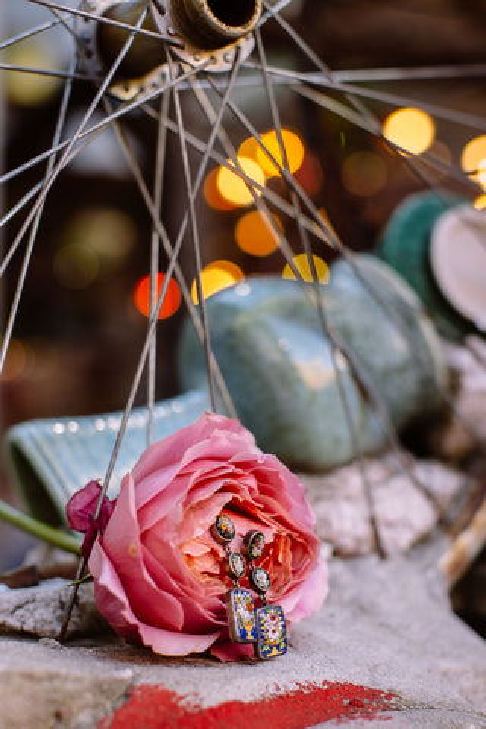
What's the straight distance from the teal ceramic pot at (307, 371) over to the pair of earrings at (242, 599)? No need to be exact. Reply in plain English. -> Measured point to point, the teal ceramic pot at (307, 371) and the pair of earrings at (242, 599) are 8 inches apart.
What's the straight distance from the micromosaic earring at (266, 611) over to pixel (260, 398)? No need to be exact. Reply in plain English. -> Measured point to point, the micromosaic earring at (266, 611) and pixel (260, 398) are 8 inches apart.
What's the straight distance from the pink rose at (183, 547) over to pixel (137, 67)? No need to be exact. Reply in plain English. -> Measured point to point, the pink rose at (183, 547) and pixel (137, 67) are 7 inches apart.
